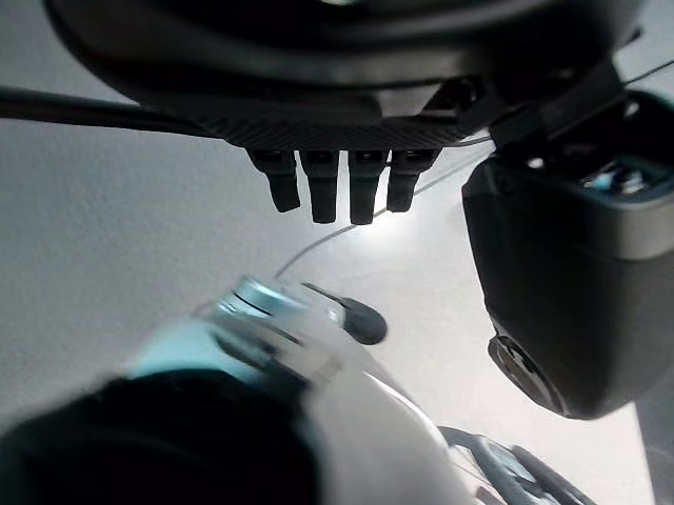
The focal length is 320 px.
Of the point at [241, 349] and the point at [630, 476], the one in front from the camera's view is the point at [241, 349].
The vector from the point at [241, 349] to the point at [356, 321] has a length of thirty-seven centimetres.
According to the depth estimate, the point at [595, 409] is nine centimetres from the camera.
